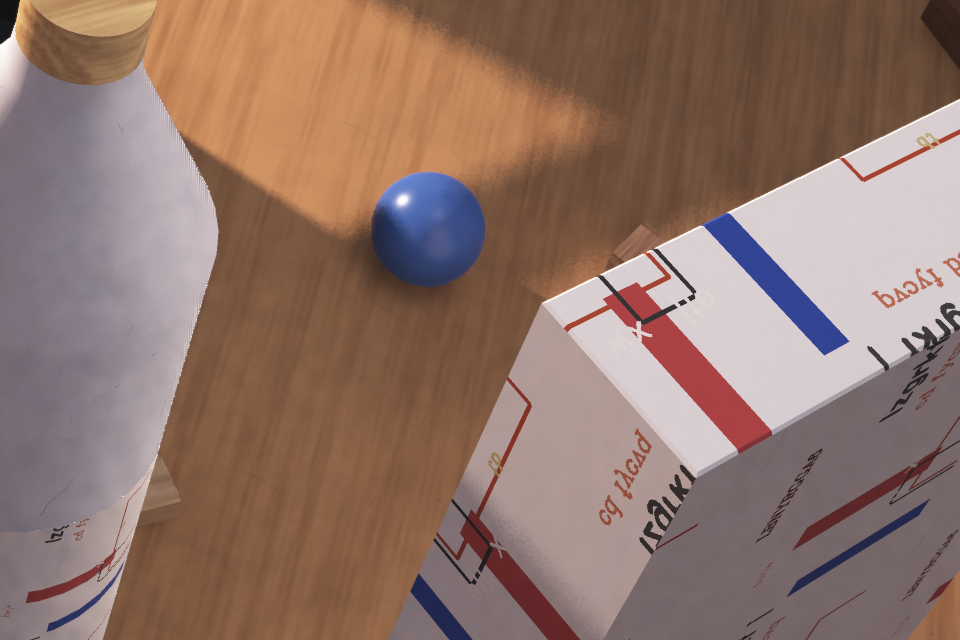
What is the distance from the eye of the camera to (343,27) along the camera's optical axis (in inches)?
41.16

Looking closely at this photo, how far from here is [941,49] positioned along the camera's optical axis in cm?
113.7

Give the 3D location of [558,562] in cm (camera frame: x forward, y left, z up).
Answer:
(60.6, -1.8, -5.7)

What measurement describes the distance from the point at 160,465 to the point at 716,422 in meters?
0.35

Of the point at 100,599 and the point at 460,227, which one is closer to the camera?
the point at 100,599

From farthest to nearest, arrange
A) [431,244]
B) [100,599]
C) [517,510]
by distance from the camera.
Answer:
[431,244]
[100,599]
[517,510]

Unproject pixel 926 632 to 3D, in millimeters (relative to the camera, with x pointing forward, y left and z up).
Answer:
(932, -161, -113)

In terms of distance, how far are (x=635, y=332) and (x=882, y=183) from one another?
0.09 m

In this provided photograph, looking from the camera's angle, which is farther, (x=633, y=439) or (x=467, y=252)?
(x=467, y=252)

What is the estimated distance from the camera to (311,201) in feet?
3.22

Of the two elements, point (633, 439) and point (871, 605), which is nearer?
point (633, 439)

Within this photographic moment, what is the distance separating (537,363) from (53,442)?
135 mm

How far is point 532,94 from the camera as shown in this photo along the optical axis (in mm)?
1051

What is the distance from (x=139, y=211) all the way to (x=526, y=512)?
116 millimetres

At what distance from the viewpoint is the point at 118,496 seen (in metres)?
0.69

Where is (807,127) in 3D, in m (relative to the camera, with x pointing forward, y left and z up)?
(1.082, -0.137, 0.081)

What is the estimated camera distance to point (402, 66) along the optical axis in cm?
104.0

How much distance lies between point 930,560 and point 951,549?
0.46 inches

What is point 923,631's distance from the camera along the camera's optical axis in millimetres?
932

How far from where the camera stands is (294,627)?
0.86 metres

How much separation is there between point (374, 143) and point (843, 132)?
20.9cm

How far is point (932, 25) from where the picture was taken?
1.14 m

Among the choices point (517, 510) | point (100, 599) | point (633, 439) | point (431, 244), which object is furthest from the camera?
point (431, 244)
